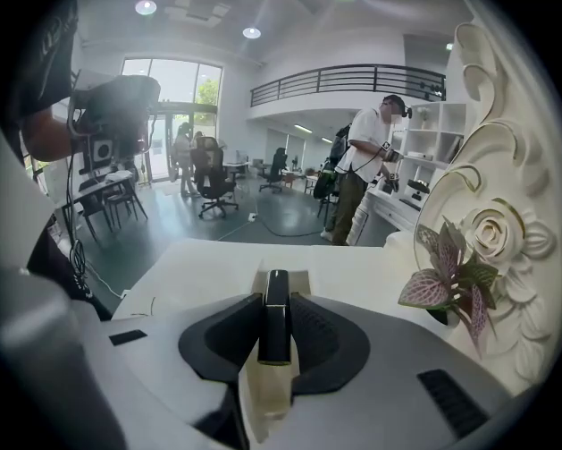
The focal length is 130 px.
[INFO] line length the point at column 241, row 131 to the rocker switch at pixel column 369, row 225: Not found.
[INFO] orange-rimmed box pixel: Not visible.
